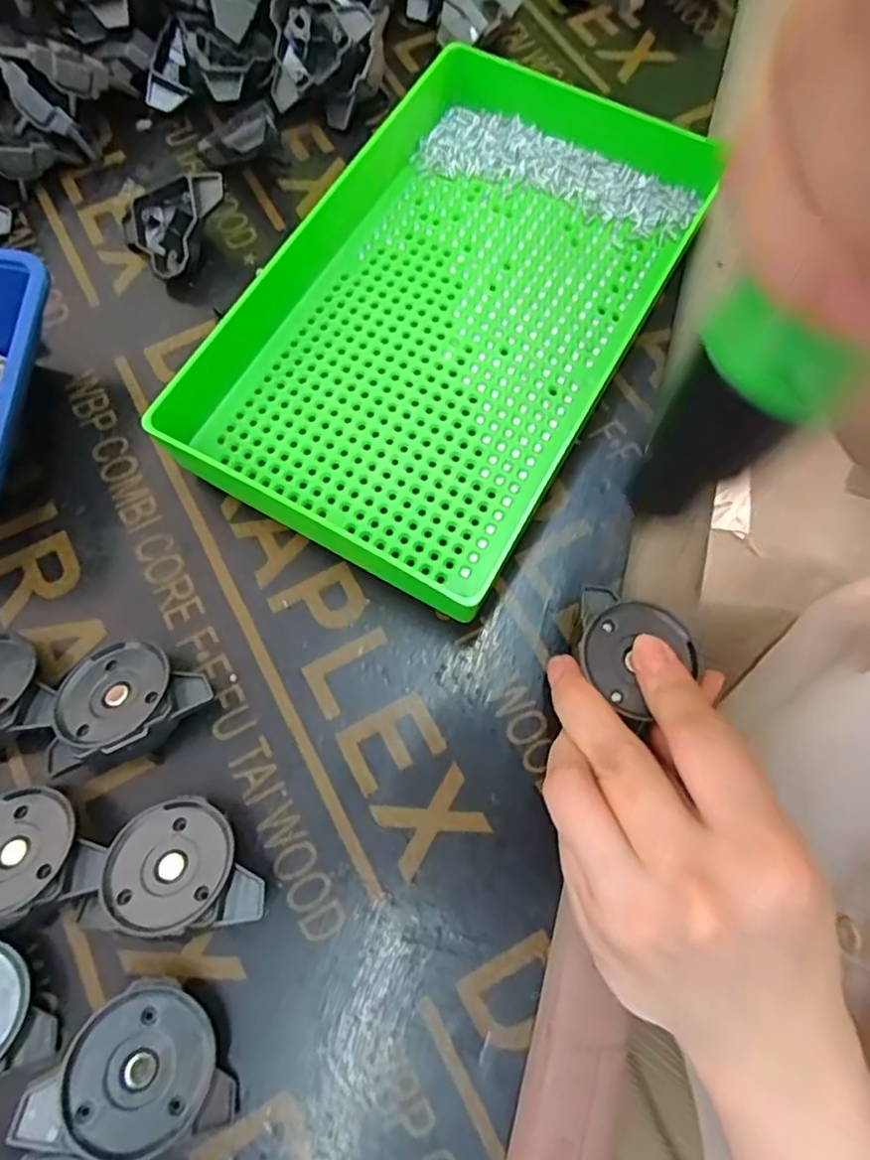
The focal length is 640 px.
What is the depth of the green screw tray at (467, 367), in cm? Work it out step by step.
Edges: (565, 82), (302, 537)
Actual size: about 23.3 cm
Apparent size = sqrt((565 - 302)^2 + (537 - 82)^2) = 526 px
Distance = focal length * actual size / apparent size = 640 * 23.3 / 526 = 28.3 cm
